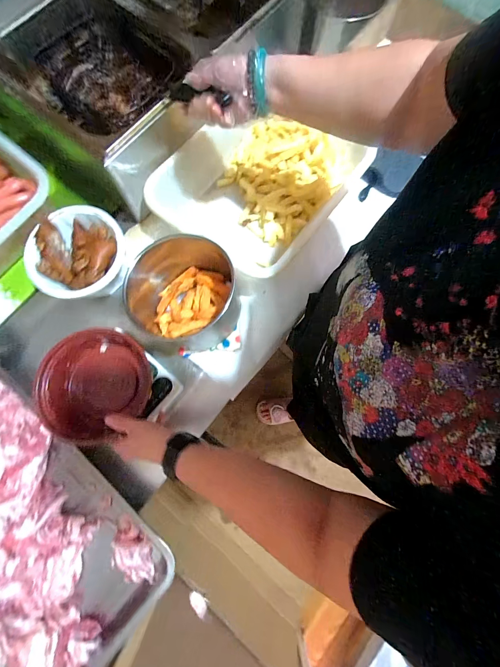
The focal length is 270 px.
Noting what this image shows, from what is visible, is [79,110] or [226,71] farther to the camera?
[79,110]

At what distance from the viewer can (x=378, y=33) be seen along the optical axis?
0.600 meters

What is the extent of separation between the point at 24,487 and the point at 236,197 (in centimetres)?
65.3

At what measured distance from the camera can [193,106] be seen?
382mm

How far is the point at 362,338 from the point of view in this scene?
21.4 cm

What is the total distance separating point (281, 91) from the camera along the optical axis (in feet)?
1.158

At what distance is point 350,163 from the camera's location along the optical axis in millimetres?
539

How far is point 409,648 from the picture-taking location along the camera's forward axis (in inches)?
7.12

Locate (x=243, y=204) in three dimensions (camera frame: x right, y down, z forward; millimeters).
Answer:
(-15, -282, 598)

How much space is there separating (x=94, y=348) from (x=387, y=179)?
667 millimetres

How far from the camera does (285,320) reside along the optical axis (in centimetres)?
55.2

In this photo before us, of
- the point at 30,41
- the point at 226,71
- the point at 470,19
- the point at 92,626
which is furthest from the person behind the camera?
the point at 470,19

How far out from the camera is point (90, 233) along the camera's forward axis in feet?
1.550

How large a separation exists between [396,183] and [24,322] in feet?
2.670

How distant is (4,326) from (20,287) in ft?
0.260

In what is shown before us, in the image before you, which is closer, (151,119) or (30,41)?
(151,119)

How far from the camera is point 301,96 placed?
0.351 meters

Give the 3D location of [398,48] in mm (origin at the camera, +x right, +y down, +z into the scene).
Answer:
(155, -298, 286)

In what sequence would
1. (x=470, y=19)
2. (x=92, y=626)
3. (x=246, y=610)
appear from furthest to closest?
(x=246, y=610), (x=470, y=19), (x=92, y=626)

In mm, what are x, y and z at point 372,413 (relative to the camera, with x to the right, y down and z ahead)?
(87, 57, 194)

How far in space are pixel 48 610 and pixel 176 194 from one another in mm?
714

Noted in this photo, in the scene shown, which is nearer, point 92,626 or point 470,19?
point 92,626

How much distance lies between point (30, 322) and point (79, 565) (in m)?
0.437
